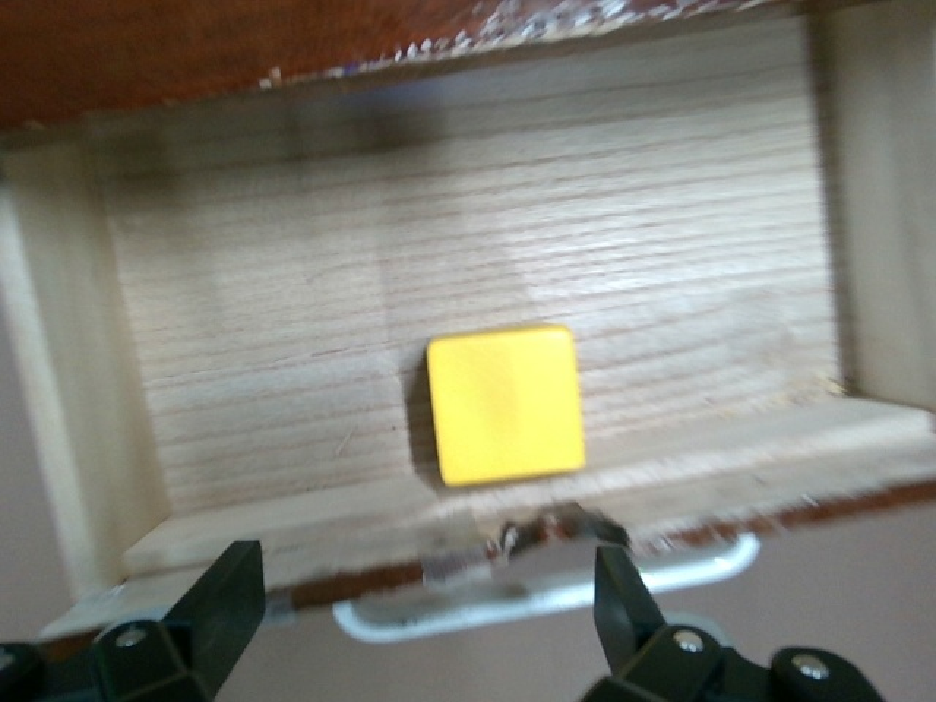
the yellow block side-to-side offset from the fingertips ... Right: 0.9 in
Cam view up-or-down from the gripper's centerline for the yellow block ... Up
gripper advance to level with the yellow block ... 1.6 in
